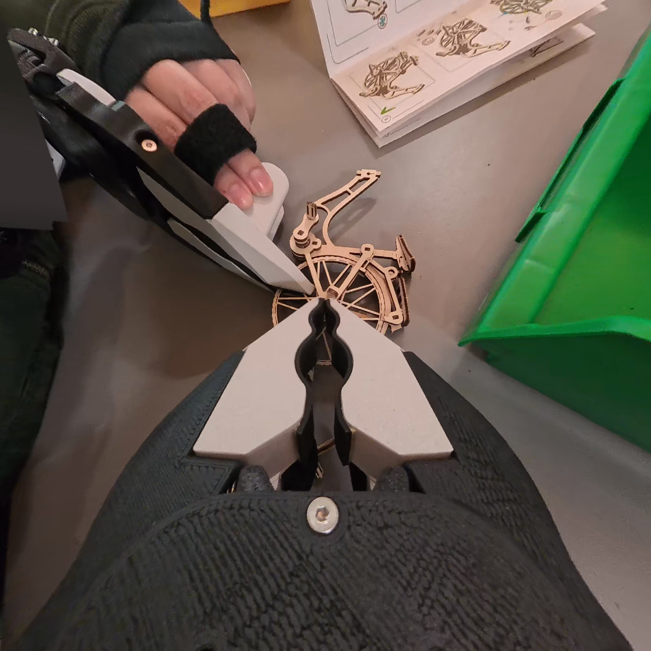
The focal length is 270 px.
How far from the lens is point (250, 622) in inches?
1.53

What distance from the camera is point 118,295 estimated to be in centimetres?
20.9

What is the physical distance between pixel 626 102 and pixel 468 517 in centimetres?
18.1

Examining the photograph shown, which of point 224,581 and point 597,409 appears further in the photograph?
point 597,409

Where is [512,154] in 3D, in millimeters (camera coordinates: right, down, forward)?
(122, -111, 178)

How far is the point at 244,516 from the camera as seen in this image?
5.0 centimetres

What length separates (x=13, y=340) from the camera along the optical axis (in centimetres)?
16.7

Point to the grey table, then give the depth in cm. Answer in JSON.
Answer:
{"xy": [457, 196], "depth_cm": 17.8}

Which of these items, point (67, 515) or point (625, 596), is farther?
point (67, 515)

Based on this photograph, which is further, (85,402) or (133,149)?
(85,402)

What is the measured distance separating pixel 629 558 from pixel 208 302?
0.25 metres

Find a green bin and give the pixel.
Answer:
(580, 247)

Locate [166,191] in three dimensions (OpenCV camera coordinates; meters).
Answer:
(-0.076, -0.064, 0.131)

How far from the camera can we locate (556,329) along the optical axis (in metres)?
0.07

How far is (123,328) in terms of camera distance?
200 millimetres

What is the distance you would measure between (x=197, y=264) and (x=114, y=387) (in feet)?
0.34

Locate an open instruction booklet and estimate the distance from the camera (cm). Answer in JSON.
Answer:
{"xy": [440, 63], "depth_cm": 19.4}

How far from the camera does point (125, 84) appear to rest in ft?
0.42

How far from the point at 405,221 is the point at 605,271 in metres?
0.11

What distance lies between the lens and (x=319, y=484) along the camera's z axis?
14.8cm

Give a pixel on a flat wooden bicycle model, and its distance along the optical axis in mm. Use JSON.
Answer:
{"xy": [366, 278], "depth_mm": 172}
